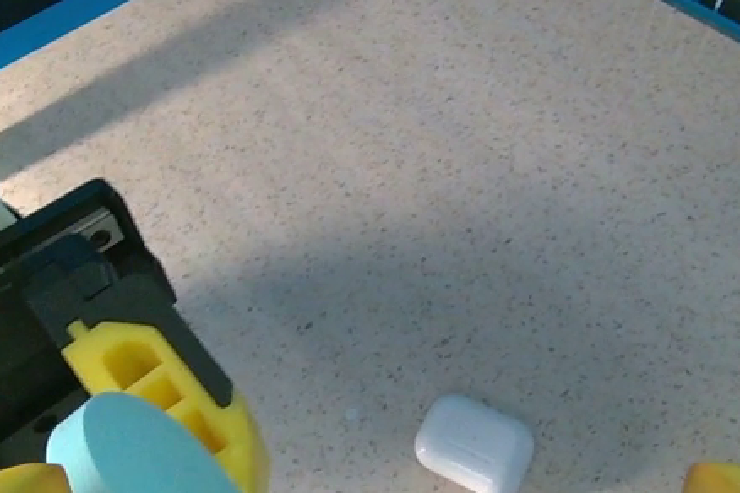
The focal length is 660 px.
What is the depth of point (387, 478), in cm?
36.1
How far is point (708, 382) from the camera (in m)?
0.373
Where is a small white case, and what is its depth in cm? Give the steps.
Position in the image: (473, 446)
Opposite edges: (423, 420), (526, 470)
Span in pixels = sqrt((526 - 423)^2 + (470 - 420)^2) = 114 px
True span: about 5.9 cm
Depth = focal length * true span / span in pixels = 660 * 5.9 / 114 = 34.2 cm
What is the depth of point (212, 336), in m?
0.420
